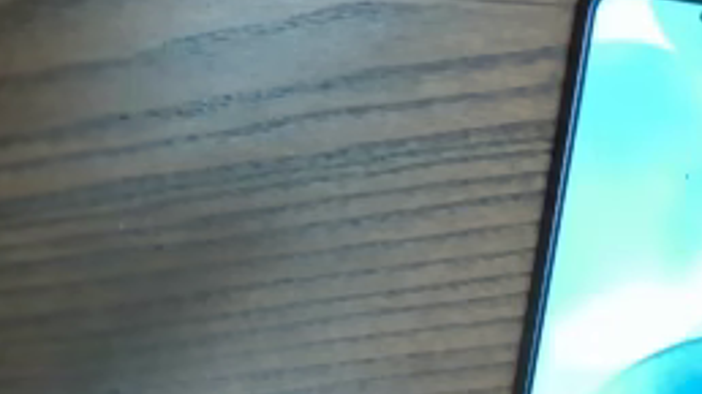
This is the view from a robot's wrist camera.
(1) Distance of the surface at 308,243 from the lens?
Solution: As far as I can tell, the surface at 308,243 is 0.258 m from the camera.
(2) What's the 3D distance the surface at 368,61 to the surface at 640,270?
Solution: Straight-line distance, the surface at 368,61 to the surface at 640,270: 0.107 m.
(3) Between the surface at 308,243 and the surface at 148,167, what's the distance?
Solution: The segment joining the surface at 308,243 and the surface at 148,167 has a length of 0.051 m.
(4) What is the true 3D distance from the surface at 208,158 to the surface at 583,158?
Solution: Measured point to point, the surface at 208,158 and the surface at 583,158 are 0.111 m apart.
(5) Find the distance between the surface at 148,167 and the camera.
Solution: The estimated depth of the surface at 148,167 from the camera is 0.242 m.
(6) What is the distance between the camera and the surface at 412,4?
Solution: The surface at 412,4 sits 0.254 m from the camera.
